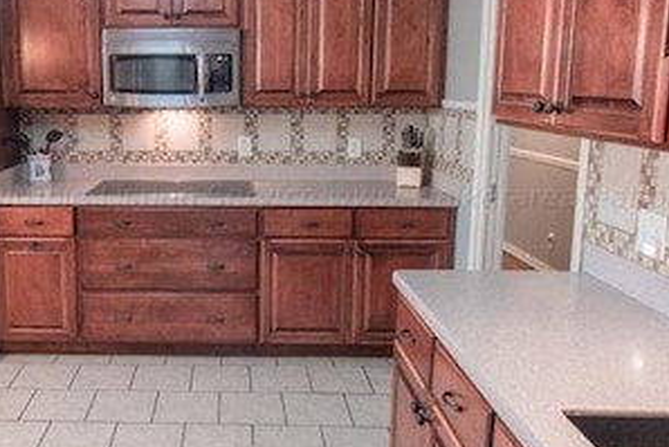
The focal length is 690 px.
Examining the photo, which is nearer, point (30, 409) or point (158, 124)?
point (30, 409)

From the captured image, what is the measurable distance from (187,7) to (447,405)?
105 inches

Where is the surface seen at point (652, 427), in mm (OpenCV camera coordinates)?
(556, 366, 1396)

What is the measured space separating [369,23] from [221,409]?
7.01 ft

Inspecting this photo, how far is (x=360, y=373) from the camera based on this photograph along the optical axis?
144 inches

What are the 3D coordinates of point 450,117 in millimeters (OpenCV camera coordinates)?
(585, -567, 3844)

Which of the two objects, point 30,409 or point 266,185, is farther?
point 266,185

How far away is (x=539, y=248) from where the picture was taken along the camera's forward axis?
16.8 feet

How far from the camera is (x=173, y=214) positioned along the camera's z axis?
352cm

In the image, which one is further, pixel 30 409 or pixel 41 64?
pixel 41 64

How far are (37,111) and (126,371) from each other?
1.66m

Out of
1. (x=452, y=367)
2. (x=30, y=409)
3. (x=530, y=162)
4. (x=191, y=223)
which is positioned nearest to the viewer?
(x=452, y=367)

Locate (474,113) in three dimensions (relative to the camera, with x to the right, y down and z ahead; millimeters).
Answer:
(638, -528, 3456)

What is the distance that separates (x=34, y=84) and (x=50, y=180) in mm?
598

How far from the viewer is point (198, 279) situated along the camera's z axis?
142 inches

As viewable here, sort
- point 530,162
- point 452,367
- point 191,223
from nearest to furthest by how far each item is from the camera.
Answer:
point 452,367 → point 191,223 → point 530,162

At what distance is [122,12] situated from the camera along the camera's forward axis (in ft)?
11.7

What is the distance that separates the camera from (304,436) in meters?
2.96

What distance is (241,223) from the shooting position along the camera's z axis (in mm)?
3581

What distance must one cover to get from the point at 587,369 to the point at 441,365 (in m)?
0.36

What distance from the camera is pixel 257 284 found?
144 inches

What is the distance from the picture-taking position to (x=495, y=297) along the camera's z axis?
2024 mm

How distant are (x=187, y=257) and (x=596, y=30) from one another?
2.47 m
